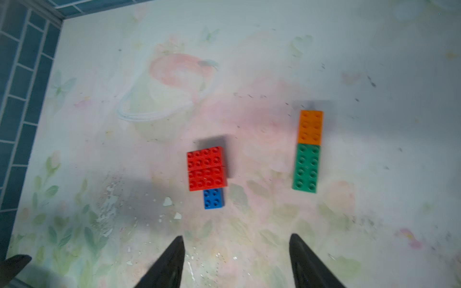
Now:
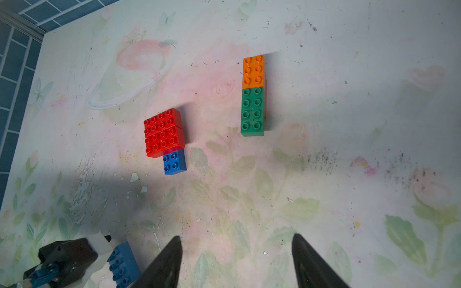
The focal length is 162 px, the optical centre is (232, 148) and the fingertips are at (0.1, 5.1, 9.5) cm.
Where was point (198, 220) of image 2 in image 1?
[234, 258]
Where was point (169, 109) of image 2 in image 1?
[215, 146]
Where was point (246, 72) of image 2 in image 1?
[303, 126]
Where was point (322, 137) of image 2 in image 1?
[370, 201]
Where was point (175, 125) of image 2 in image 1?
[221, 165]
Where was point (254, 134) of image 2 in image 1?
[304, 190]
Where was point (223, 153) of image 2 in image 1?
[265, 196]
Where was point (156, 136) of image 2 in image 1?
[200, 173]
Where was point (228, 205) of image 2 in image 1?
[267, 249]
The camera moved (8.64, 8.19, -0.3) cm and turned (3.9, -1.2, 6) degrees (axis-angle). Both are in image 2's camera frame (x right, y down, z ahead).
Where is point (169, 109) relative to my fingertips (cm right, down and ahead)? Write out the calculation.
Match in image 1: (215, 146)
Lens distortion: small
With the camera's turn undone = (215, 146) rotated by (-3.9, 1.2, -6) degrees = (219, 159)
Parallax in x = 219 − 169 = 50 px
Pixels from centre = 219 − 232 = -13 px
Depth = (focal length × move right − pixels from centre × move ahead) / parallax = (162 × 8.64 − (-13) × (-0.3)) / 50 = (1399.68 − 3.9) / 50 = 1395.78 / 50 = 27.9 cm
Right of the camera ≈ -10.9 cm
Down from the camera ≈ -6.3 cm
From the fingertips = (right, down, depth) − fingertips = (-10.9, -6.3, 27.9) − (0.1, 5.1, 9.5) = (-11.0, -11.4, 18.4) cm
If I closed now, would that point be between the fingertips? no
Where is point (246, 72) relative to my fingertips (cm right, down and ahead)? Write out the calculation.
Match in image 1: (303, 126)
Lens distortion: small
With the camera's turn undone = (303, 126) rotated by (-3.9, 1.2, -6) degrees = (304, 130)
Parallax in x = 304 − 246 = 58 px
Pixels from centre = 304 − 232 = 72 px
Depth = (focal length × move right − pixels from centre × move ahead) / parallax = (162 × 8.64 − 72 × (-0.3)) / 58 = (1399.68 − (-21.6)) / 58 = 1421.28 / 58 = 24.5 cm
Right of the camera ≈ 2.1 cm
Down from the camera ≈ -10.8 cm
From the fingertips = (right, down, depth) − fingertips = (2.1, -10.8, 24.5) − (0.1, 5.1, 9.5) = (2.0, -15.9, 15.0) cm
If I closed now, would that point be between the fingertips? no
